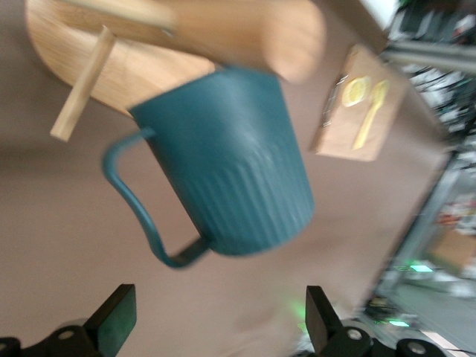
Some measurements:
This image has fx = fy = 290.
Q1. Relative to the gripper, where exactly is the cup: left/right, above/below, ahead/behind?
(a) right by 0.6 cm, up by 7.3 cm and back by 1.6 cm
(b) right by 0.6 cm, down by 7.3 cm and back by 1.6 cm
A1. (a) right by 0.6 cm, up by 7.3 cm and back by 1.6 cm

